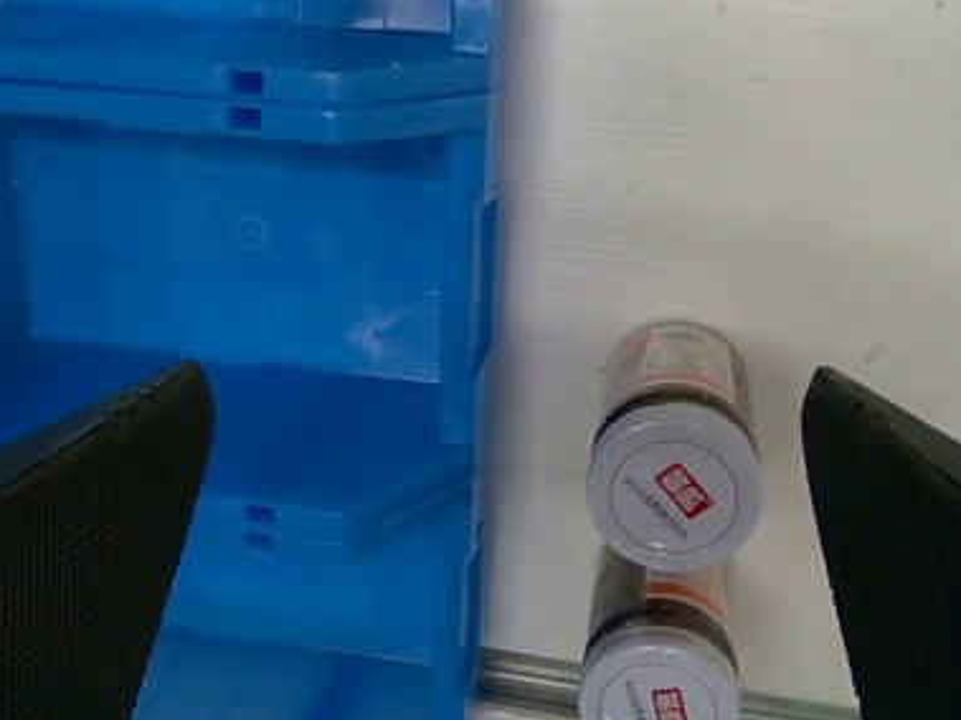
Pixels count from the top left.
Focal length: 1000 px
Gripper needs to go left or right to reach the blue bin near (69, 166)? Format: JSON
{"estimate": "left"}
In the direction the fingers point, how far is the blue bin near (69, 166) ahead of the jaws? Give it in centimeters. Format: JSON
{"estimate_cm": 23}
